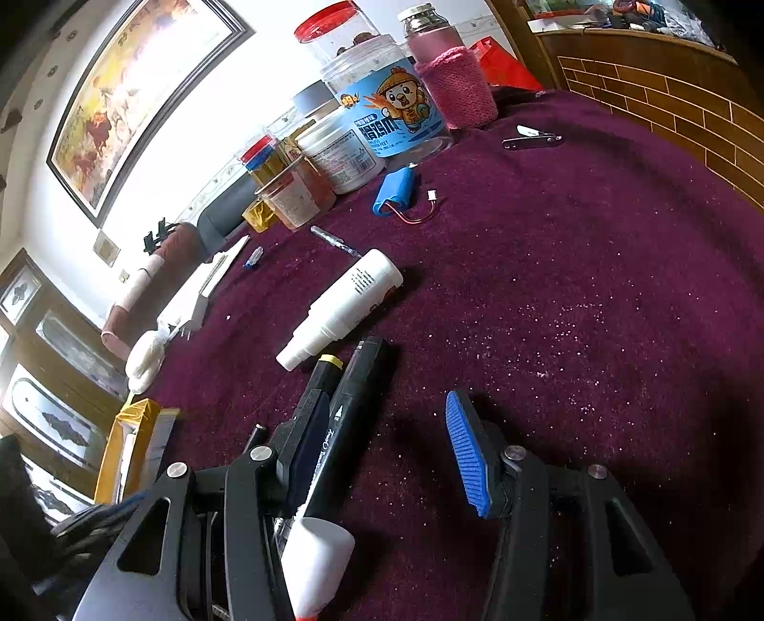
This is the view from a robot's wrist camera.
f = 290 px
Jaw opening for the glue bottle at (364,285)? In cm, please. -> Looks like 2.9 cm.
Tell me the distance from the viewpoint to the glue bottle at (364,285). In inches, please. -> Roughly 6.8 in.
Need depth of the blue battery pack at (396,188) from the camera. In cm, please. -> Depth: 25.1 cm.
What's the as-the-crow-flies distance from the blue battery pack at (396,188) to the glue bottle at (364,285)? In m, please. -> The distance is about 0.131 m.
